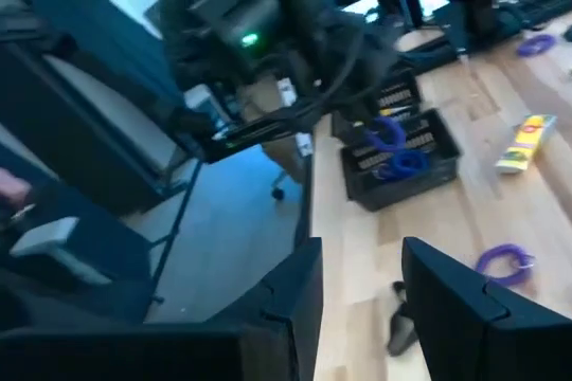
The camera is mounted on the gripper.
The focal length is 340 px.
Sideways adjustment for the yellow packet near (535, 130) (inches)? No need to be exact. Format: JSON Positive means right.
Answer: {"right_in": 9}
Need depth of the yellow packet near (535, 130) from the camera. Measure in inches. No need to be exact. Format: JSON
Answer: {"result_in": 17}
